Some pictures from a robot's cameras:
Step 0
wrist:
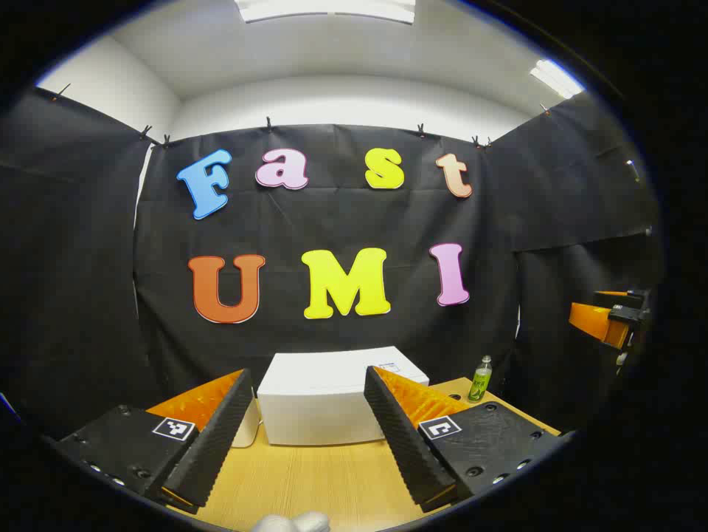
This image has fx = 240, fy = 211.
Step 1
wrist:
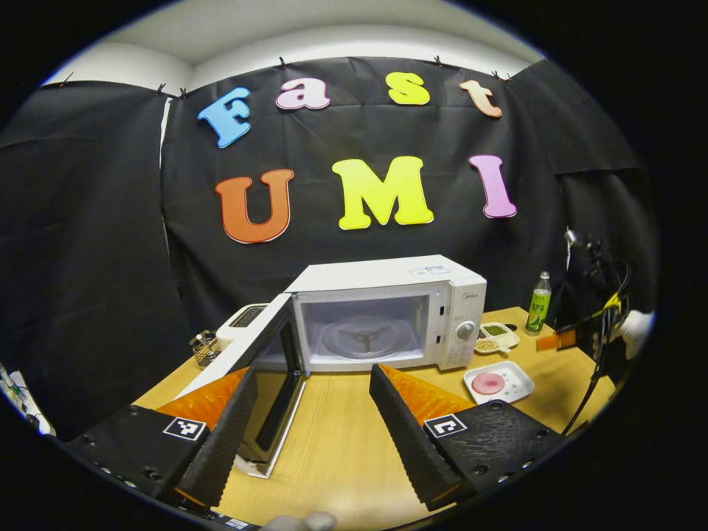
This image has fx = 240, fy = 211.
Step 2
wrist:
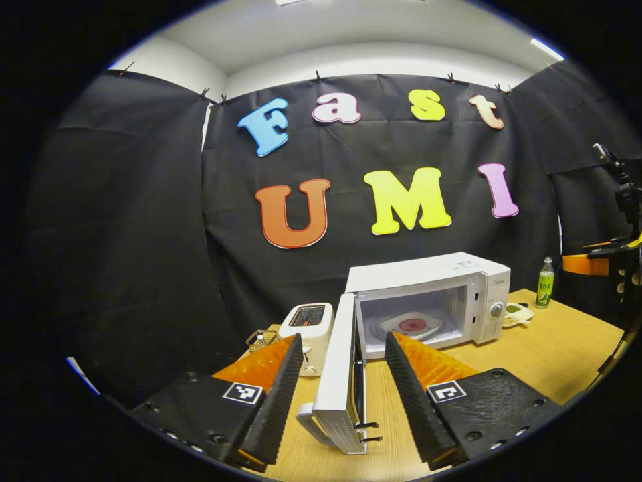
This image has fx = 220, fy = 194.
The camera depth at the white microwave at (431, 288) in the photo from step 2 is 38 cm.
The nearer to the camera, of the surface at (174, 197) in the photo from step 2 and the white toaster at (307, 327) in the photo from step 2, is the white toaster at (307, 327) in the photo from step 2.
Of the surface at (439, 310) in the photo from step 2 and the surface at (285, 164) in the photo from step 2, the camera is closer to the surface at (439, 310) in the photo from step 2.
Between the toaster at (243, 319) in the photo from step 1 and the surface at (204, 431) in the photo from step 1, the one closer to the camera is the surface at (204, 431) in the photo from step 1.
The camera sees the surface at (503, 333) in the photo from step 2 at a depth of 37 cm.
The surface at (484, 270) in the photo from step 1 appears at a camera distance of 81 cm.
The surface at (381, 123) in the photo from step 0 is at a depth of 103 cm.
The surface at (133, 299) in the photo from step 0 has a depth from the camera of 59 cm.
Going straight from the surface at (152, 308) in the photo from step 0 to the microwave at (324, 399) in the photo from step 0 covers 74 cm.
